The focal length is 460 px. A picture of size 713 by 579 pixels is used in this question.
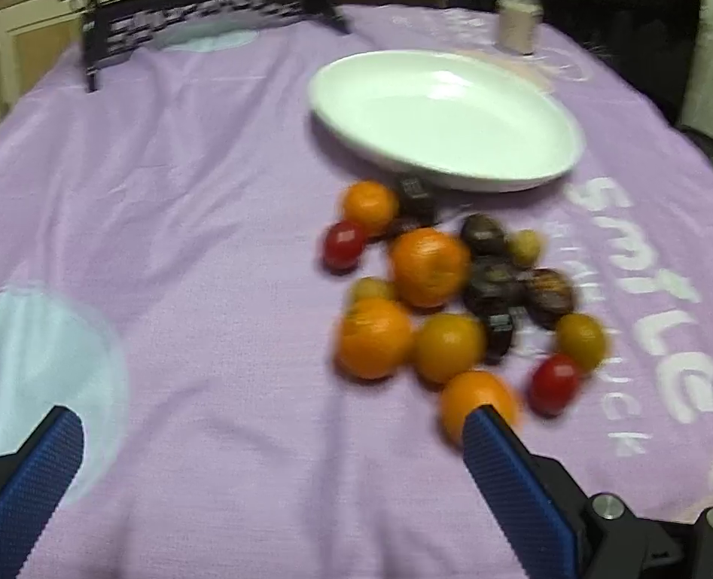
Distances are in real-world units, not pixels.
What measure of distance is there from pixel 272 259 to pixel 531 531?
23.9 cm

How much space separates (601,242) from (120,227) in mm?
369

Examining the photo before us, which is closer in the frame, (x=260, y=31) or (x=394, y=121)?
(x=394, y=121)

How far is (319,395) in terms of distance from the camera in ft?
0.75

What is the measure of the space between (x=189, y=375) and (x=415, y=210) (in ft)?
0.58

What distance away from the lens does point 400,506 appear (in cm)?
19.1

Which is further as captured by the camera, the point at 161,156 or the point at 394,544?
the point at 161,156

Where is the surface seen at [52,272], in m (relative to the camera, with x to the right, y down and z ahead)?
(-0.202, -0.011, 0.261)

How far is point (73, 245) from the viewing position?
0.28m

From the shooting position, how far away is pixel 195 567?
6.34 inches

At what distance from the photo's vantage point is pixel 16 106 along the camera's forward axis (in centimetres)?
44.1

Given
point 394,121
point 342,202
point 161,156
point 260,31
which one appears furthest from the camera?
point 260,31

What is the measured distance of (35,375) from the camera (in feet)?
0.69

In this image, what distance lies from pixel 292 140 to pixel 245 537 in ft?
1.04

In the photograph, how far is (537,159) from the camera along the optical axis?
39.4cm

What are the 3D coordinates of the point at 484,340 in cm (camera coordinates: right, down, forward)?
(7.1, 2.8, 24.6)

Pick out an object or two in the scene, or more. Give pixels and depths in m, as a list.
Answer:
- fruit [446, 289]: 0.259 m

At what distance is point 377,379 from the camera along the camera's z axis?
23.9 centimetres
